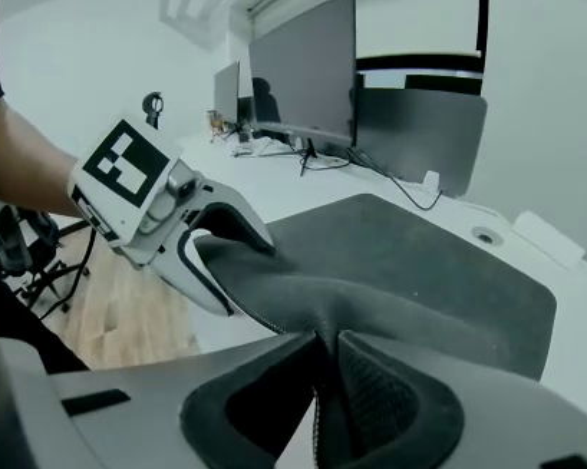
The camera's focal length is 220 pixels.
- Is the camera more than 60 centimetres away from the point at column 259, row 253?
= No
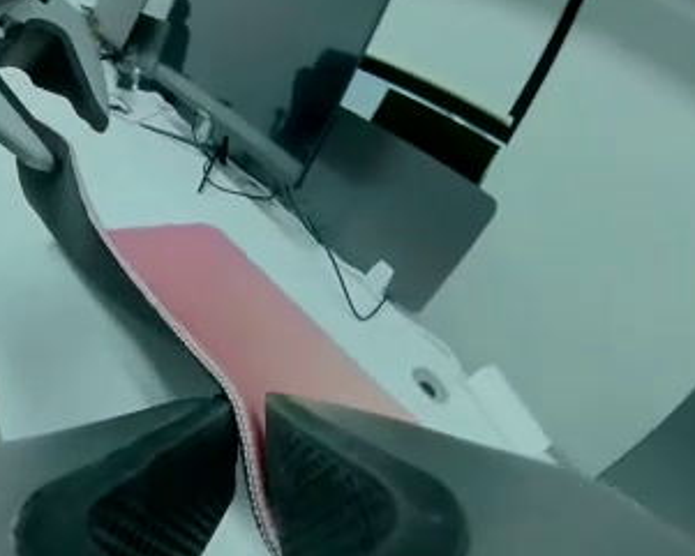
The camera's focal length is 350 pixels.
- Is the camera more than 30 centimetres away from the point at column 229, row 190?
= Yes
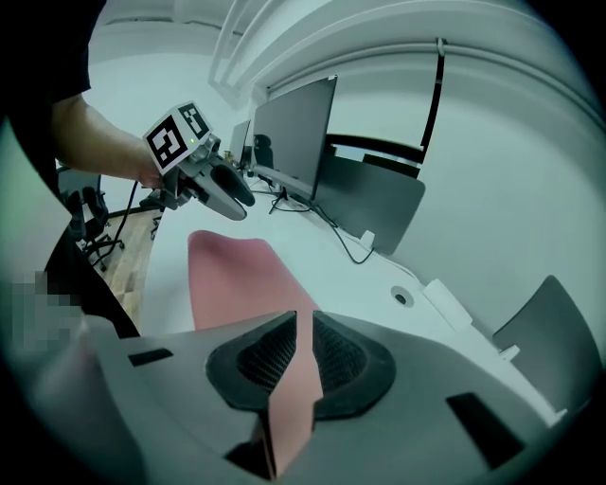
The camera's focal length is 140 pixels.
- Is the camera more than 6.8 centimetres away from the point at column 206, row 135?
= Yes
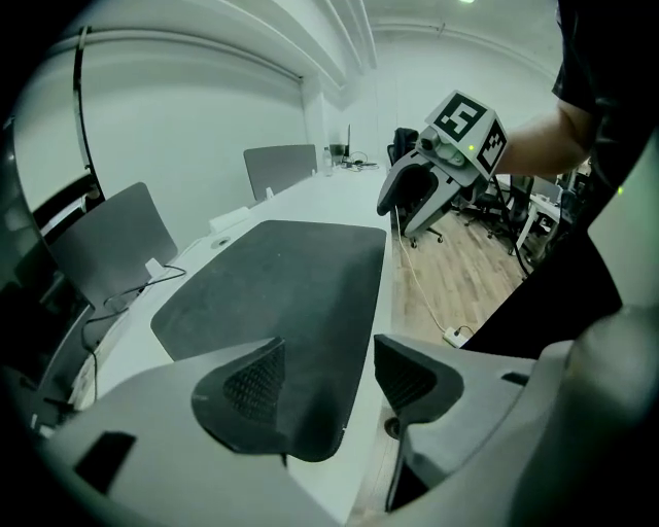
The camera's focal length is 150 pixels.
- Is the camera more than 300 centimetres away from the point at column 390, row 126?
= No
